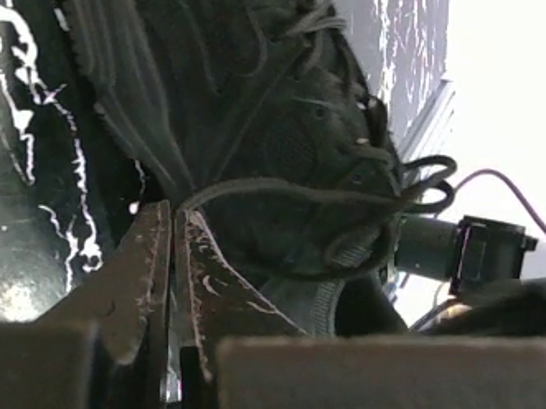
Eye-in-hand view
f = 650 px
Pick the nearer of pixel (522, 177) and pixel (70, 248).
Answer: pixel (70, 248)
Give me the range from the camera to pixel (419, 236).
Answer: 68.6 centimeters
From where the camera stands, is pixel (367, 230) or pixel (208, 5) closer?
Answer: pixel (208, 5)
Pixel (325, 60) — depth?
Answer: 23.5 centimeters
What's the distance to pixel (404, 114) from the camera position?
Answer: 69.9 centimeters
